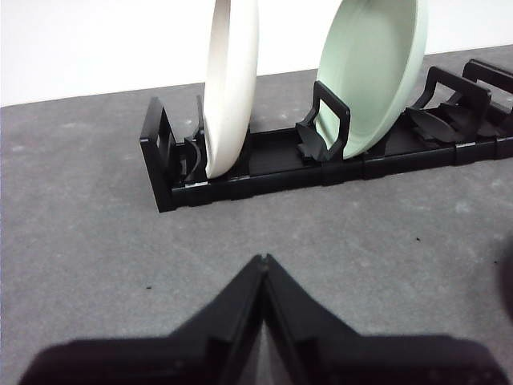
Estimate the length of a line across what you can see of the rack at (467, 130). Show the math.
Actual span ≈ 11.5 cm
Opposite edges: (322, 83), (338, 183)
Span in pixels = √((338 - 322)² + (183 - 83)²) = 101 px
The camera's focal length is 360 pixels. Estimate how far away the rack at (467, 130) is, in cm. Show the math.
Distance = focal length · actual span / span in pixels = 360 · 11.5 / 101 = 41.0 cm
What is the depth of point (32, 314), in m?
0.264
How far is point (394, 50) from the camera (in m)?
0.352
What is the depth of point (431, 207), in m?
0.335
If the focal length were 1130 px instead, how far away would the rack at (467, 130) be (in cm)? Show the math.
Distance = focal length · actual span / span in pixels = 1130 · 11.5 / 101 = 128.7 cm
